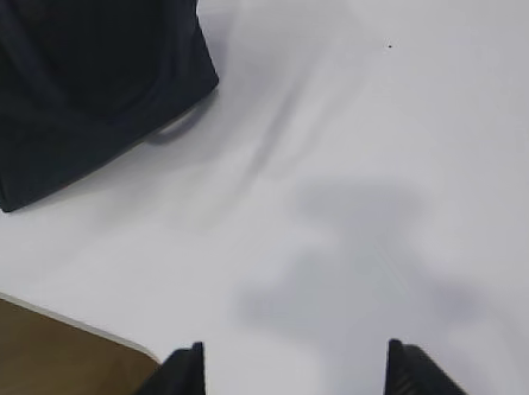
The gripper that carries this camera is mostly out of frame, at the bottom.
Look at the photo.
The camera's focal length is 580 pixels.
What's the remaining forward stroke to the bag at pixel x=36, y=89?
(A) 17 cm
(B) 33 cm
B
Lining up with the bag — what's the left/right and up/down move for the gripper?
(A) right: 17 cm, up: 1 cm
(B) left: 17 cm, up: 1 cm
B
